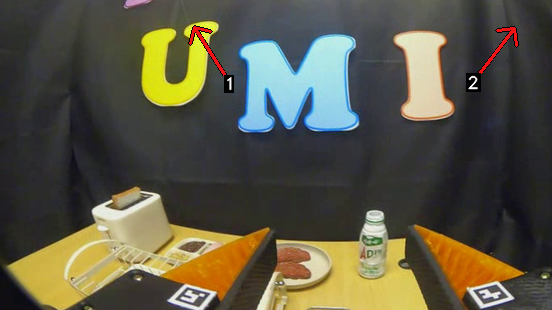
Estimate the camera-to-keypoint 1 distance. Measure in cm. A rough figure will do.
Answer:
78
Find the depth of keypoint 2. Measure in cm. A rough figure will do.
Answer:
49
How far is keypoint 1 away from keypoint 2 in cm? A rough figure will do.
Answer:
108
